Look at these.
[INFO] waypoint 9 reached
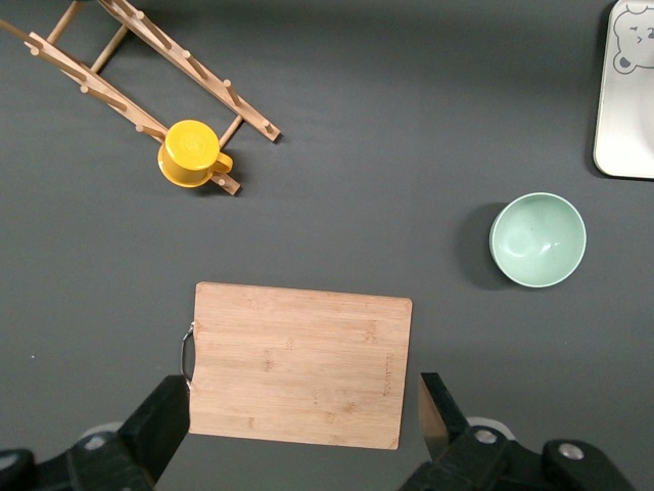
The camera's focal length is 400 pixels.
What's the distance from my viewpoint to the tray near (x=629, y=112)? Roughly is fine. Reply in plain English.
About 60cm.
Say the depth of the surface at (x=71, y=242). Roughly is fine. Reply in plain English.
61cm, roughly.
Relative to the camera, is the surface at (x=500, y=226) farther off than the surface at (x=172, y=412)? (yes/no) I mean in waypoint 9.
yes
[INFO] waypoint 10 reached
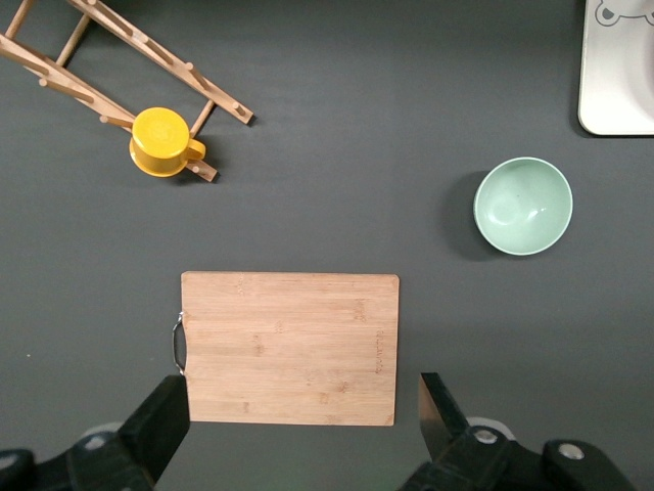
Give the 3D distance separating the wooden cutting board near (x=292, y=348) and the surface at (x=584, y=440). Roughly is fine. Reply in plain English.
~49cm
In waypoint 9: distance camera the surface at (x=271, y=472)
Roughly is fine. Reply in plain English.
Maybe 63cm.
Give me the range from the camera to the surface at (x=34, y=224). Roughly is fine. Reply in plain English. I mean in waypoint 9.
Looks like 61cm.
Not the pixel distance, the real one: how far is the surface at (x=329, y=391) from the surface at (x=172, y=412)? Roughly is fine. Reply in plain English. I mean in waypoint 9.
Roughly 51cm in a straight line.
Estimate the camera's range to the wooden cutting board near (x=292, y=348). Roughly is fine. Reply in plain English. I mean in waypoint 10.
About 61cm.
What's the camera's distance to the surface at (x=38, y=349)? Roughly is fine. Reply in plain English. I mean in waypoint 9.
It's 62cm away.
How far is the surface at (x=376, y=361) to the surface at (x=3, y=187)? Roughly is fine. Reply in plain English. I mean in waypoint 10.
approx 64cm
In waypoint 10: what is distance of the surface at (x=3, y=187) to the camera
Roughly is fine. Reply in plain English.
Estimated at 61cm.
